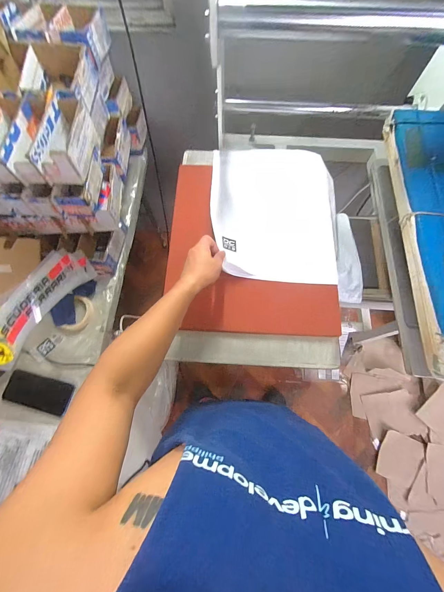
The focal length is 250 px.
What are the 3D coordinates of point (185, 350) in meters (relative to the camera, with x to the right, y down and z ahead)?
(-0.082, 0.124, 0.573)

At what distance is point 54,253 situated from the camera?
27.38 inches

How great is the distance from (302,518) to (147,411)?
0.86 m

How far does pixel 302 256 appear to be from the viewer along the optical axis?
64.7cm

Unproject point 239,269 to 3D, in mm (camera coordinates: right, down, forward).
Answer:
(40, -62, 588)

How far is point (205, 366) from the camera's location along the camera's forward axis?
1.47 meters

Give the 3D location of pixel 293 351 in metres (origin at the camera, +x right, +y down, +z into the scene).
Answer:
(0.163, 0.126, 0.571)

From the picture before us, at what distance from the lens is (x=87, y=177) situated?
0.57 meters

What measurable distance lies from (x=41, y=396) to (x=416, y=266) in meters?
0.97

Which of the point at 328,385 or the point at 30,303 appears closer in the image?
the point at 30,303

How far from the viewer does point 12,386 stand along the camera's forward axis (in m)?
0.67

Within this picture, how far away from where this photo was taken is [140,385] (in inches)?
15.10

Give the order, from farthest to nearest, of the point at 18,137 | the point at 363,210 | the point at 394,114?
the point at 363,210 → the point at 394,114 → the point at 18,137

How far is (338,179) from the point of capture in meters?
1.20

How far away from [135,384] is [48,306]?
0.52 metres

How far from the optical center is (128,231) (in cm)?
81.4

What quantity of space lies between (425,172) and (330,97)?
440 millimetres

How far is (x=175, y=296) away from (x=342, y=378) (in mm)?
1331

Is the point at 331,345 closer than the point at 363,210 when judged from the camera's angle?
Yes

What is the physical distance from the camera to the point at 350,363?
1444mm

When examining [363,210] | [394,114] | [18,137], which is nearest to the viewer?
[18,137]

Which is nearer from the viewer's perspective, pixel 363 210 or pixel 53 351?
pixel 53 351

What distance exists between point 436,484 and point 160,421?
1.41 meters
